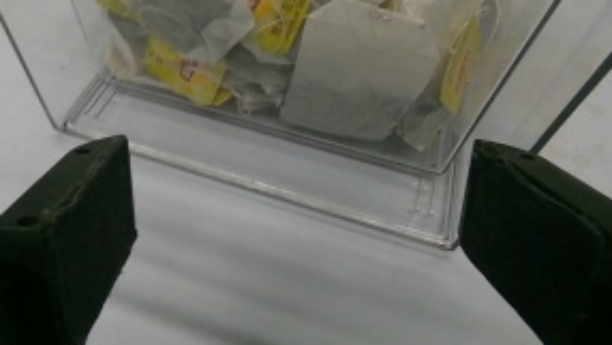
- With respect to the yellow tag @ (193, 78), what is the relative position of the tea bag @ (366, 58) along the camera's left/right, up/down and forward/back axes?
A: left: 0.057 m, up: 0.001 m, back: 0.033 m B: right: 0.057 m, up: 0.001 m, back: 0.033 m
- B
- Taking the yellow tag as the fixed target, in which direction, right or left, must the box @ (300, 35) travel within the frame?
A: left B: right
- A
- Would a finger opening of 0.02 m be too small for the tea bag @ (366, 58)?
A: Yes B: No
- A
